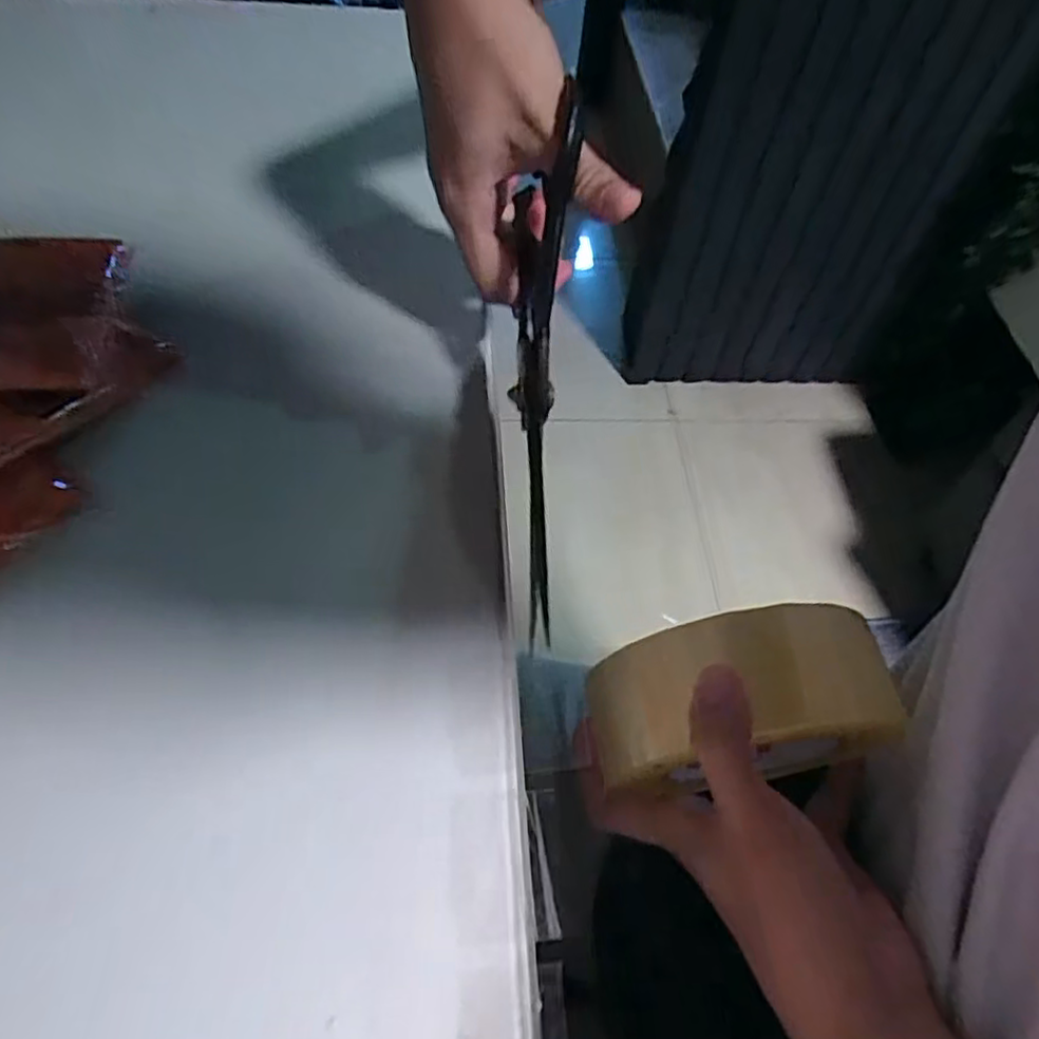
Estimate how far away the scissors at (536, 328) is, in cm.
33.0
